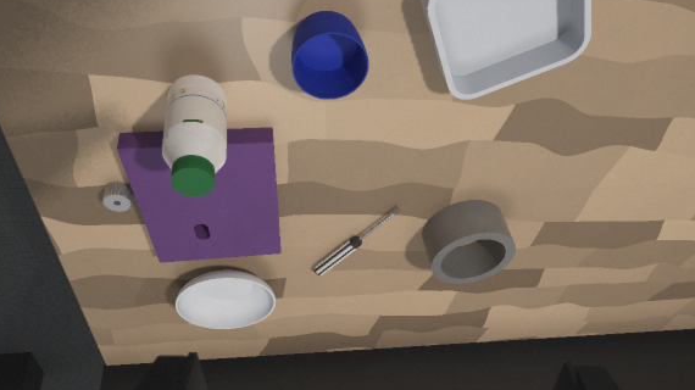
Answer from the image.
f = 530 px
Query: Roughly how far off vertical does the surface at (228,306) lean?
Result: 60°
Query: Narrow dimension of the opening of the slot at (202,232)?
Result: 1.4 centimetres
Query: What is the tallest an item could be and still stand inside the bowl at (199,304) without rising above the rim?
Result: 2.6 centimetres
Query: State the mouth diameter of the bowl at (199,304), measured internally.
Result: 11.1 centimetres
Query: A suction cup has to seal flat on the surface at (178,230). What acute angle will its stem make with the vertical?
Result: 0°
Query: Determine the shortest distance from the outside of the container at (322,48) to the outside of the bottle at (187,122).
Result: 6.5 centimetres
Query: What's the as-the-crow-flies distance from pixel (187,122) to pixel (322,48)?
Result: 12.0 centimetres
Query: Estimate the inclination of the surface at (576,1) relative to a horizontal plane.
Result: 88°
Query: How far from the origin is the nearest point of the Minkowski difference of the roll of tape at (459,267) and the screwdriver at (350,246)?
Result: 4.8 centimetres
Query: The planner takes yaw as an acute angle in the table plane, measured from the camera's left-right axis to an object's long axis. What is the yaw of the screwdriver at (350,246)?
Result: 47°
